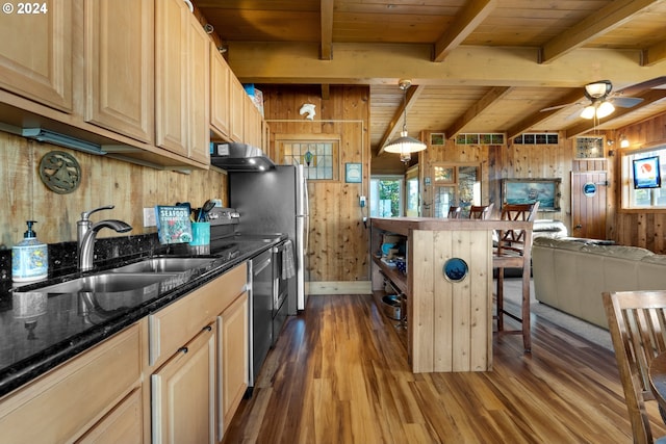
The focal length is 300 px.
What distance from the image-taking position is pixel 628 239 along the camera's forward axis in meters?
6.72

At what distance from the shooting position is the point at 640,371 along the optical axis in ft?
2.87

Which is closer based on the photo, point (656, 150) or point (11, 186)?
point (11, 186)

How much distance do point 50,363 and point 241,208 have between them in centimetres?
275

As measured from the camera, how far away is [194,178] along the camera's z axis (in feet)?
7.97

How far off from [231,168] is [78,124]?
209cm

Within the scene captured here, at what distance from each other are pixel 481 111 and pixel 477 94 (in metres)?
0.36

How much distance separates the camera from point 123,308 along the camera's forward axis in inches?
29.4

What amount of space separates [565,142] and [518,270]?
14.0ft

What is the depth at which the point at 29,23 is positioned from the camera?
2.67ft

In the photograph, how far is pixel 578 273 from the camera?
2.95 metres

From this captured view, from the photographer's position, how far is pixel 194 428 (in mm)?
1065

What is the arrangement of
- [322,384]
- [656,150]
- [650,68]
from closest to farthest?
1. [322,384]
2. [650,68]
3. [656,150]

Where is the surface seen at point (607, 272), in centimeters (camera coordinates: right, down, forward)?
(245, 46, 265)

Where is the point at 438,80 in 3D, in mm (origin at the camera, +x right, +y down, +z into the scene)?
(1176, -1576, 3295)

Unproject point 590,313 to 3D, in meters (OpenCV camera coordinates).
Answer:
(2.45, 0.87, 2.81)

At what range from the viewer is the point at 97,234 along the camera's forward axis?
1389 mm

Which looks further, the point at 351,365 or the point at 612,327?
the point at 351,365

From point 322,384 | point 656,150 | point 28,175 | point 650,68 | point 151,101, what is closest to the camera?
point 28,175

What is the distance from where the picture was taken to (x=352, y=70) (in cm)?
318

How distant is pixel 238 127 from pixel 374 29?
66.8 inches

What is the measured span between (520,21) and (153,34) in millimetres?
3200
